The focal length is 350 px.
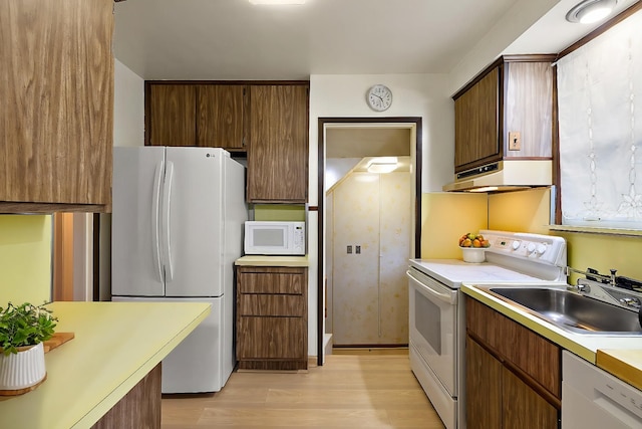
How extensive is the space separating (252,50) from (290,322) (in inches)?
81.9

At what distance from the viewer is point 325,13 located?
205cm

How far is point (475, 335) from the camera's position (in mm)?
1801

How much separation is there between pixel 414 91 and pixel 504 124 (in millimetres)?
1013

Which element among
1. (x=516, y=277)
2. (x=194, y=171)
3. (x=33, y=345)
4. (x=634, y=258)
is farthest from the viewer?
(x=194, y=171)

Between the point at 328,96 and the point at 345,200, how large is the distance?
1945 mm

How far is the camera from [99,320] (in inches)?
49.7

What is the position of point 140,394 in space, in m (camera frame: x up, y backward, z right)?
(-0.67, -1.30, -0.68)

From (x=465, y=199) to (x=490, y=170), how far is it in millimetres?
686

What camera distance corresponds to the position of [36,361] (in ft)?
2.59

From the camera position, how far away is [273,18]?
2.12 m

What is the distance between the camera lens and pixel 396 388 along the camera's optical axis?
102 inches

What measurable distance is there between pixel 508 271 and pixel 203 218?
6.80ft

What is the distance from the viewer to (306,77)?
300 cm

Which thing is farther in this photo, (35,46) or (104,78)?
(104,78)

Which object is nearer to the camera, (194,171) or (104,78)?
(104,78)

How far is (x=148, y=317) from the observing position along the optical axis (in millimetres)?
1283

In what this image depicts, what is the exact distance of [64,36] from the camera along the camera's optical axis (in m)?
0.94

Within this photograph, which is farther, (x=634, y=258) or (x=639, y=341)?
(x=634, y=258)

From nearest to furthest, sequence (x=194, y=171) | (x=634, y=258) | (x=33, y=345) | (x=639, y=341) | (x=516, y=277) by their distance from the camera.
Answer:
(x=33, y=345) → (x=639, y=341) → (x=634, y=258) → (x=516, y=277) → (x=194, y=171)

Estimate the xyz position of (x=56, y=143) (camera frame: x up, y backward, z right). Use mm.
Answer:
(189, -917, -702)

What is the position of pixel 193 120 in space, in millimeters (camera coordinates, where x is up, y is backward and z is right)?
(829, -3037, -1124)

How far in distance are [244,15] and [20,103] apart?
5.23 ft
